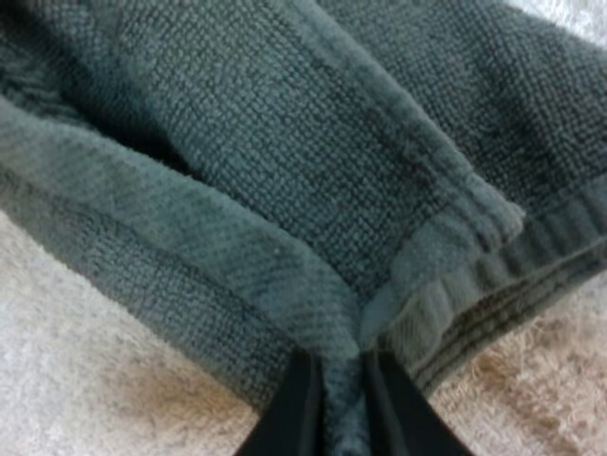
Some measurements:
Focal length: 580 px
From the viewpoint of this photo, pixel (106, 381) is 7 in away.
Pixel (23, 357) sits 7 in from the camera.
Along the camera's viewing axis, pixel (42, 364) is 7 in out.
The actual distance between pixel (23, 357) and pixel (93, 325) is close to 1 in.
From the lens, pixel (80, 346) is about 7 in away.
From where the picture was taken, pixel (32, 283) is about 7 in away.
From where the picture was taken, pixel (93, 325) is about 7 in away.
